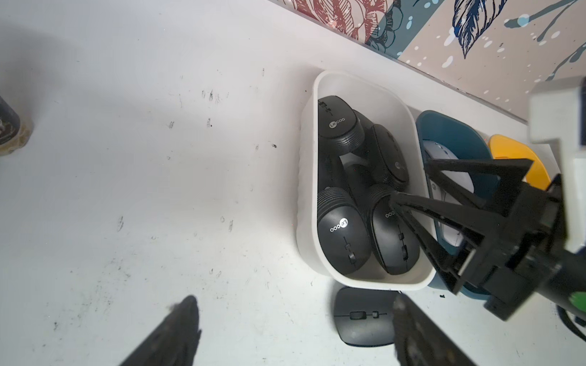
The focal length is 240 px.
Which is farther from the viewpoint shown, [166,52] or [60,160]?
[166,52]

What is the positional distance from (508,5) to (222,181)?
597mm

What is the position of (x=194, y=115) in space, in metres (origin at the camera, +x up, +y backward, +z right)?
(0.076, -0.285, -0.116)

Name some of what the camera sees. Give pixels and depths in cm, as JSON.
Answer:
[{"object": "white box", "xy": [306, 189], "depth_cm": 25.7}]

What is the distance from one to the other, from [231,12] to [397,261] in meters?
0.398

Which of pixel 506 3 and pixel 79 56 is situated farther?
pixel 506 3

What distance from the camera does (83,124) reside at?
0.776 feet

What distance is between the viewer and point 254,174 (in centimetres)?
29.1

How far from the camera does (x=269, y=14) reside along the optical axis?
1.276 feet

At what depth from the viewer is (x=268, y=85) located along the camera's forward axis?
342mm

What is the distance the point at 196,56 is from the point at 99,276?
0.254 m

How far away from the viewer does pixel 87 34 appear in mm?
264

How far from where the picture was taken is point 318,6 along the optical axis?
447mm

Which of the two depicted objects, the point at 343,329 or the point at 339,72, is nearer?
the point at 343,329

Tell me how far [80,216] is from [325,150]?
0.252 metres

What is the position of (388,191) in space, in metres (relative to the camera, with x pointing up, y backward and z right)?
(-0.009, -0.282, 0.111)

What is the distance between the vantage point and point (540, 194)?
17.0 cm

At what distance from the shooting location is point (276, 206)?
290 millimetres
